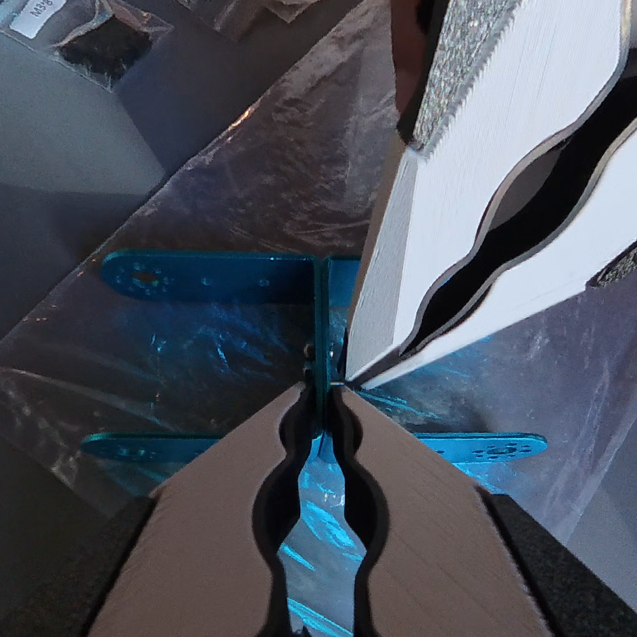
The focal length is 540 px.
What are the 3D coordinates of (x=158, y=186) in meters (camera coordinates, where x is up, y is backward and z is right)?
(0.042, -0.207, -0.056)

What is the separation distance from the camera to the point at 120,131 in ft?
0.714

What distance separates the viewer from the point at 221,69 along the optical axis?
0.235 metres

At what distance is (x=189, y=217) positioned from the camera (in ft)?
0.660

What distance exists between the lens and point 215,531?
82 mm

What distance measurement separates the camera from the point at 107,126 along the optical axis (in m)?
0.218

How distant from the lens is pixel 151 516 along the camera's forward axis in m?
0.085

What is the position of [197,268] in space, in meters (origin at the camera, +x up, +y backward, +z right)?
(0.012, -0.170, -0.036)

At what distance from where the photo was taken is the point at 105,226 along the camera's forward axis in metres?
0.197

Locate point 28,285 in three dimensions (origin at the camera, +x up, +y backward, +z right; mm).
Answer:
(7, -184, -93)

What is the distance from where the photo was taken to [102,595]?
70mm

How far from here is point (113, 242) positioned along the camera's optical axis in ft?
0.637
